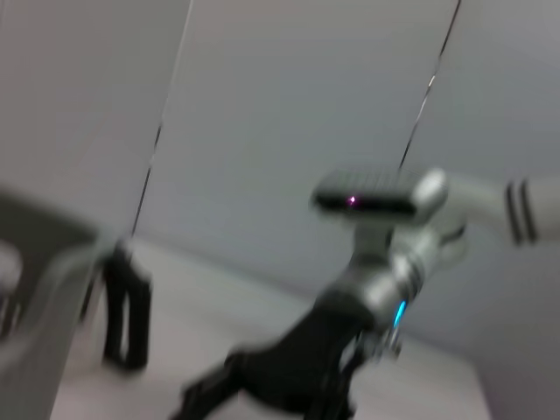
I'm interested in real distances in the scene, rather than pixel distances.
the point at (494, 137) to the point at (451, 330) dist: 12 in
viewer distance to the point at (494, 137): 31 in
the point at (421, 295)/the point at (94, 339) farther from lens: the point at (421, 295)
